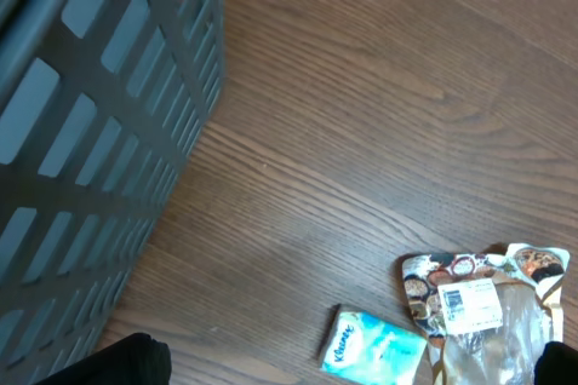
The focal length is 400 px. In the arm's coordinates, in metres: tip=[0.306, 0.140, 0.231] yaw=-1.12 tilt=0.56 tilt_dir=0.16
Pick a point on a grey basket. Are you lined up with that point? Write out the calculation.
Grey basket: pixel (97, 162)
Spot straight below the gripper: (295, 281)
Offset right in the picture: about -0.088 m
Offset up in the picture: about 0.061 m
Picture right, in the arm's axes = (cos(yaw), sin(yaw)) = (cos(-1.12), sin(-1.12)) = (0.436, -0.900)
Picture up, in the arm's axes = (-sin(yaw), cos(yaw)) = (0.900, 0.436)
Move = offset right * picture right + offset up * picture up = -0.088 * (0.436, -0.900) + 0.061 * (0.900, 0.436) = (0.017, 0.106) m
Target = tip + move = (0.306, 0.140) + (0.017, 0.106) = (0.323, 0.246) m
Distance to move = sqrt(0.017^2 + 0.106^2) = 0.107 m
Lined up (within 0.02 m)? 0.107 >= 0.02, so no
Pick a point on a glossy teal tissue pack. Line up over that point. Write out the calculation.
Glossy teal tissue pack: pixel (372, 351)
Spot straight below the gripper: (295, 281)
Offset right in the picture: about 0.060 m
Offset up in the picture: about -0.052 m
Picture right, in the arm's axes = (cos(yaw), sin(yaw)) = (cos(-1.12), sin(-1.12)) = (0.436, -0.900)
Picture up, in the arm's axes = (-sin(yaw), cos(yaw)) = (0.900, 0.436)
Move = offset right * picture right + offset up * picture up = 0.060 * (0.436, -0.900) + (-0.052) * (0.900, 0.436) = (-0.021, -0.077) m
Target = tip + move = (0.306, 0.140) + (-0.021, -0.077) = (0.285, 0.063) m
Distance to move = sqrt((-0.021)^2 + (-0.077)^2) = 0.080 m
Lined up already (within 0.02 m)? 0.080 >= 0.02, so no
